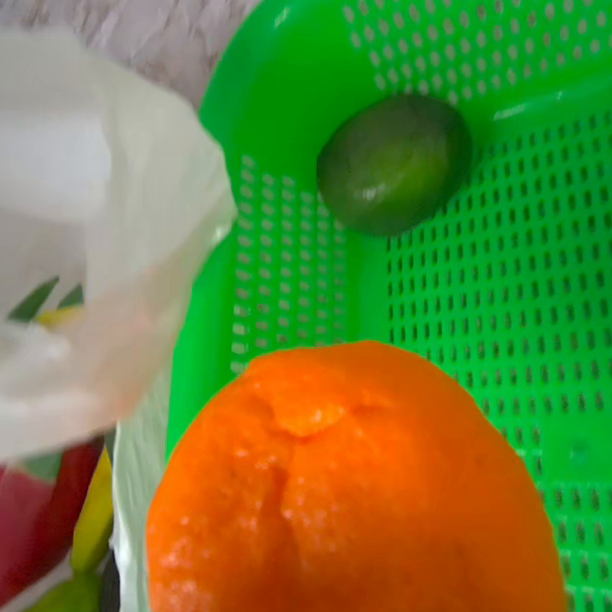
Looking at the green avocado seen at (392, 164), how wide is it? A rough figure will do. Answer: 3 inches.
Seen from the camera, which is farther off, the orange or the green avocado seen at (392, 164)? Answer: The green avocado.
